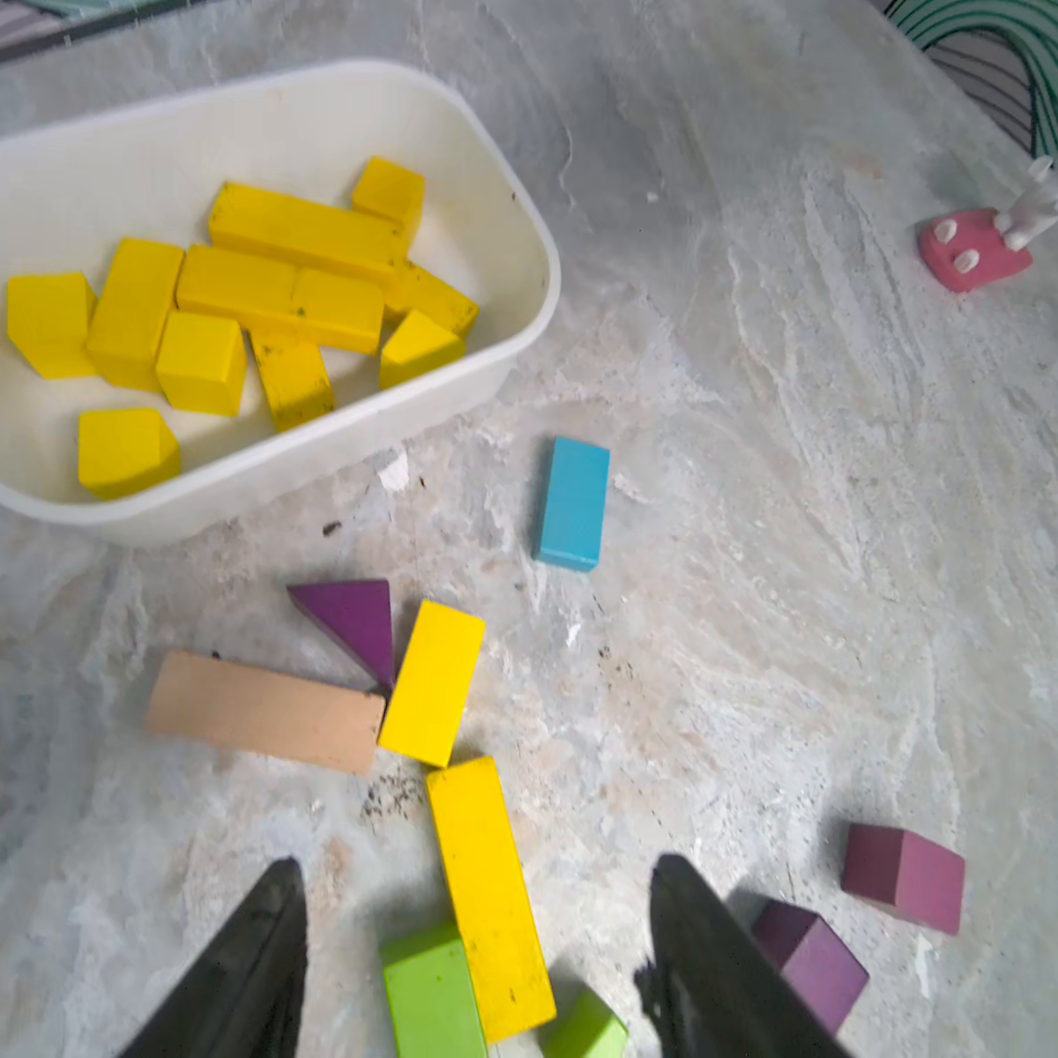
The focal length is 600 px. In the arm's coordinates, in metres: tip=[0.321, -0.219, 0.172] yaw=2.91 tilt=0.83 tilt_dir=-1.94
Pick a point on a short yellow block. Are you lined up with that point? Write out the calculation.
Short yellow block: at (127, 328)
Spot straight below the gripper: (418, 813)
Gap right in the image ≈ -0.135 m
Gap up in the image ≈ 0.185 m
Image right, in the arm's axes = (cos(yaw), sin(yaw)) = (cos(2.91), sin(2.91)) = (-0.973, 0.230)
Image up, in the arm's axes = (-sin(yaw), cos(yaw)) = (-0.230, -0.973)
Move = gap right · image right + gap up · image up = -0.135 · (-0.973, 0.230) + 0.185 · (-0.230, -0.973) = (0.089, -0.211) m
New position = tip + move = (0.321, -0.219) + (0.089, -0.211) = (0.410, -0.430) m
Distance to move = √(0.089² + (-0.211)²) = 0.229 m
Lined up (within 0.02 m)? 0.229 ≥ 0.02, so no
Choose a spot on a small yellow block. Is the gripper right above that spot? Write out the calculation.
Small yellow block: at (467, 802)
Spot straight below the gripper: (418, 813)
Gap right in the image ≈ 0.018 m
Gap up in the image ≈ 0.004 m
Image right, in the arm's axes = (cos(yaw), sin(yaw)) = (cos(2.91), sin(2.91)) = (-0.973, 0.230)
Image up, in the arm's axes = (-sin(yaw), cos(yaw)) = (-0.230, -0.973)
Move = gap right · image right + gap up · image up = 0.018 · (-0.973, 0.230) + 0.004 · (-0.230, -0.973) = (-0.018, 0.000) m
New position = tip + move = (0.321, -0.219) + (-0.018, 0.000) = (0.303, -0.219) m
Distance to move = √((-0.018)² + 0.000²) = 0.018 m
Lined up (within 0.02 m)? 0.018 < 0.02, so yes
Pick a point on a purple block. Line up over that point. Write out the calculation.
Purple block: at (815, 960)
Spot straight below the gripper: (418, 813)
Gap right in the image ≈ 0.152 m
Gap up in the image ≈ -0.049 m
Image right, in the arm's axes = (cos(yaw), sin(yaw)) = (cos(2.91), sin(2.91)) = (-0.973, 0.230)
Image up, in the arm's axes = (-sin(yaw), cos(yaw)) = (-0.230, -0.973)
Move = gap right · image right + gap up · image up = 0.152 · (-0.973, 0.230) + (-0.049) · (-0.230, -0.973) = (-0.137, 0.083) m
New position = tip + move = (0.321, -0.219) + (-0.137, 0.083) = (0.184, -0.136) m
Distance to move = √((-0.137)² + 0.083²) = 0.160 m
Lined up to begin with (within 0.02 m)? 0.160 ≥ 0.02, so no
